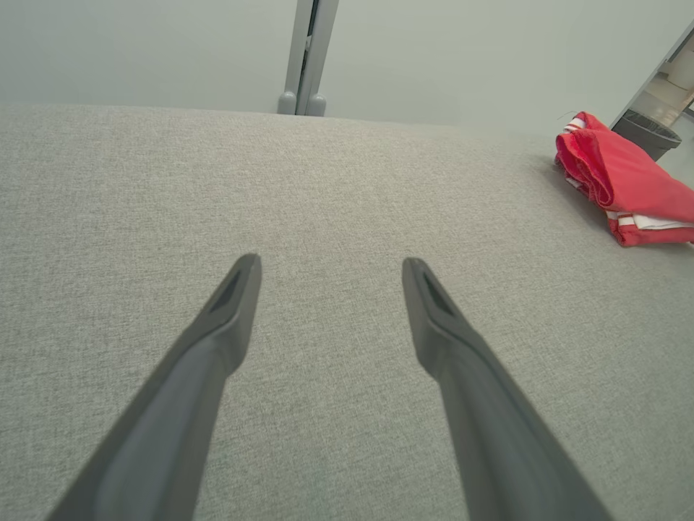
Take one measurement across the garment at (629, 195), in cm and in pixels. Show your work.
Actual size: about 20.0 cm
Opposite edges: (556, 136), (689, 243)
Apparent size = sqrt((689 - 556)^2 + (243 - 136)^2) = 171 px
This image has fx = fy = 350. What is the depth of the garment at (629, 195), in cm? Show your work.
Depth = focal length * actual size / apparent size = 350 * 20.0 / 171 = 40.9 cm
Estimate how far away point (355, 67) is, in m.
0.775
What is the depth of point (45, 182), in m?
0.254
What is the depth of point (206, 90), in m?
0.712
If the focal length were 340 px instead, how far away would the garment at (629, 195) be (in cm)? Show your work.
Depth = focal length * actual size / apparent size = 340 * 20.0 / 171 = 39.8 cm
